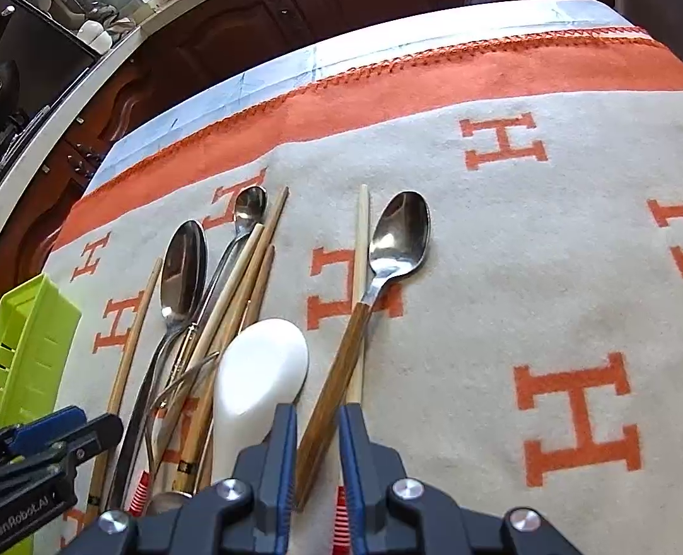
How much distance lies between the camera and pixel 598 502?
0.303 feet

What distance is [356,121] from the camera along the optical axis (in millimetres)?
249

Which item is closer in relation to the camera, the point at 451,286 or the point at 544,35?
the point at 451,286

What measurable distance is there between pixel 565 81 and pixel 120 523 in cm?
30.5

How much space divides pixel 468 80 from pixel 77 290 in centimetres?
36.0

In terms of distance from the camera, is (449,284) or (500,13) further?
(500,13)

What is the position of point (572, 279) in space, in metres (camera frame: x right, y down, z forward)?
(0.096, -0.001, 0.139)

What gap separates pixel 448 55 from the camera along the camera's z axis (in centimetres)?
26.2

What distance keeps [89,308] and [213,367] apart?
166 mm

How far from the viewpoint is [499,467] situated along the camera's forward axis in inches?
4.47

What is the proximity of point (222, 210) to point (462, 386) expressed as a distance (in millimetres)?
192

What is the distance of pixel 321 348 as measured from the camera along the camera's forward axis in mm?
166

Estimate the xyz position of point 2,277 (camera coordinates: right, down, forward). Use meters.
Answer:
(-0.478, -0.014, 0.390)

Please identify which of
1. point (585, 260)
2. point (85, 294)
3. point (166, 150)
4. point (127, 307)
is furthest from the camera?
point (166, 150)

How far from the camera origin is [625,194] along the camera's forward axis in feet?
0.485

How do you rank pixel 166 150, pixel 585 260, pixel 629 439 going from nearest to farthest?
pixel 629 439, pixel 585 260, pixel 166 150

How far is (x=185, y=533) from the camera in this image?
2.21 inches

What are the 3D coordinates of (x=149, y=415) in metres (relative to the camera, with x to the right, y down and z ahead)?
(-0.103, 0.073, 0.180)

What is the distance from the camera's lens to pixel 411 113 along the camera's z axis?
0.764ft

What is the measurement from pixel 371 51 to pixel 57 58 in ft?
2.740

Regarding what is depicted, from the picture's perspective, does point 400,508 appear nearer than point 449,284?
Yes

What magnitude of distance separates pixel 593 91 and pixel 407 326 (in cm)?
20.2

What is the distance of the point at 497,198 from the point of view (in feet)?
0.571
